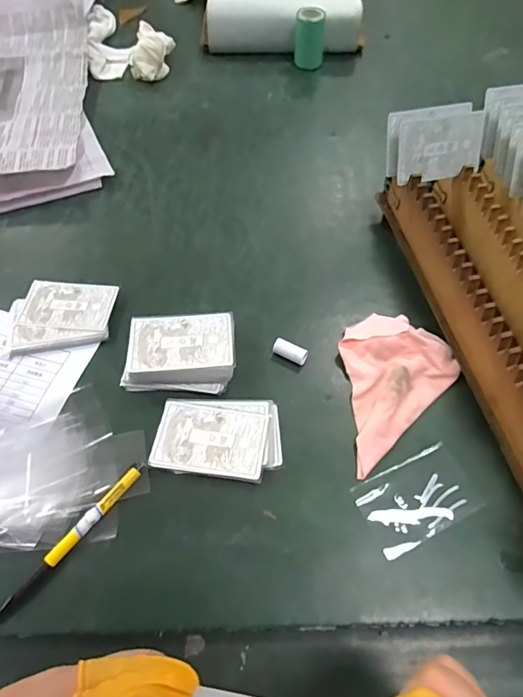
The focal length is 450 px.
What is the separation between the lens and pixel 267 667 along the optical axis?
285 millimetres

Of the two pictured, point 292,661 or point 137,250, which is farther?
point 137,250

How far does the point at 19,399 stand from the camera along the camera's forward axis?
386mm

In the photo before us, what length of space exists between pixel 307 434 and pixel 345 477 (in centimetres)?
4.5

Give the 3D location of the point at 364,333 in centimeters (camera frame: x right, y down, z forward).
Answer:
(9.3, -1.3, 40.2)

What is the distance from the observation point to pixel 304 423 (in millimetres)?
369

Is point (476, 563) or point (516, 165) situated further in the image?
point (516, 165)

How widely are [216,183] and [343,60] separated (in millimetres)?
337

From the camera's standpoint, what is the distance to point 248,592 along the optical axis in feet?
0.996

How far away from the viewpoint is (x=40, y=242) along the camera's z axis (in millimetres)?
484

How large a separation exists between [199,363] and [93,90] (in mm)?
492

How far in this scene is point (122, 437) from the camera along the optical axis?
36.4cm

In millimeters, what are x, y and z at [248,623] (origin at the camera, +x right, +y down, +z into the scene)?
(-9, 189, 297)

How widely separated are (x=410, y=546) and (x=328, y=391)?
0.448 ft

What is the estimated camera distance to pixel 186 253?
0.473 m

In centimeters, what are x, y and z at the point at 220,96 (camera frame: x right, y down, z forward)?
(-5.7, -34.7, 64.4)

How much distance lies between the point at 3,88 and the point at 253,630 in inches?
28.62

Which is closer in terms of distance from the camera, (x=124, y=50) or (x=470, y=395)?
(x=470, y=395)

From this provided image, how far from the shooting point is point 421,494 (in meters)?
0.335

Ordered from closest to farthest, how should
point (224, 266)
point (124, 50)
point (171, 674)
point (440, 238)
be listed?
point (171, 674)
point (440, 238)
point (224, 266)
point (124, 50)

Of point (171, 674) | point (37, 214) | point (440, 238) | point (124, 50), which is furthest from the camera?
point (124, 50)

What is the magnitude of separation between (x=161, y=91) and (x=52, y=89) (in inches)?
5.61

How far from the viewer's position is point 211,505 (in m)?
0.331
